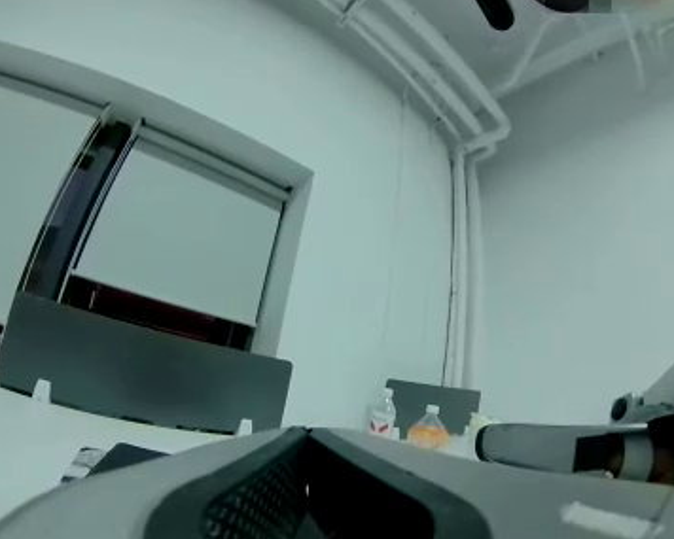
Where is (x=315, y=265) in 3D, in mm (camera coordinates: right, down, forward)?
(-81, -15, 1073)

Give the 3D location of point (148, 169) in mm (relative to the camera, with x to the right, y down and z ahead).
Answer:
(-691, -391, 913)

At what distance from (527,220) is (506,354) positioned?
0.870 metres

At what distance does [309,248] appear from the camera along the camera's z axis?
1.072 meters

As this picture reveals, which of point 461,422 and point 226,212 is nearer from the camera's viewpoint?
point 226,212

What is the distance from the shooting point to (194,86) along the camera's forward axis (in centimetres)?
88.9

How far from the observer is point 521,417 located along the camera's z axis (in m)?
1.334

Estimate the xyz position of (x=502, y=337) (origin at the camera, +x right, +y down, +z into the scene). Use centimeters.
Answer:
(100.0, 39.2, 159.8)

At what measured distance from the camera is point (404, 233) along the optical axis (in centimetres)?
149.2

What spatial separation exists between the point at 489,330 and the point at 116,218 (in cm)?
198.4

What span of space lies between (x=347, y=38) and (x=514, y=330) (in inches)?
79.40

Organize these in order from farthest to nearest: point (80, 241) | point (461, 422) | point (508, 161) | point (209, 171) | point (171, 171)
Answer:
point (508, 161), point (461, 422), point (209, 171), point (171, 171), point (80, 241)

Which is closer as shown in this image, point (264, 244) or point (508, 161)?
point (264, 244)

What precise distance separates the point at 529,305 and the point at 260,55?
6.319 feet

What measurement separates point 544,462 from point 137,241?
1.103 m

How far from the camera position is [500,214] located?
74.60 inches

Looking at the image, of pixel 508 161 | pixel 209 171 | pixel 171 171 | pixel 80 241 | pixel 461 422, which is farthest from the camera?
pixel 508 161

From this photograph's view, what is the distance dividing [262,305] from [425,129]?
5.444 feet

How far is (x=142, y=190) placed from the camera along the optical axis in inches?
35.00

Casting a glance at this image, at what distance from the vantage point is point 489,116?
201.8 cm

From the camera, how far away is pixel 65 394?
1.518ft

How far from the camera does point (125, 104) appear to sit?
814mm

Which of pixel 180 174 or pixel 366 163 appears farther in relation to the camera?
pixel 366 163
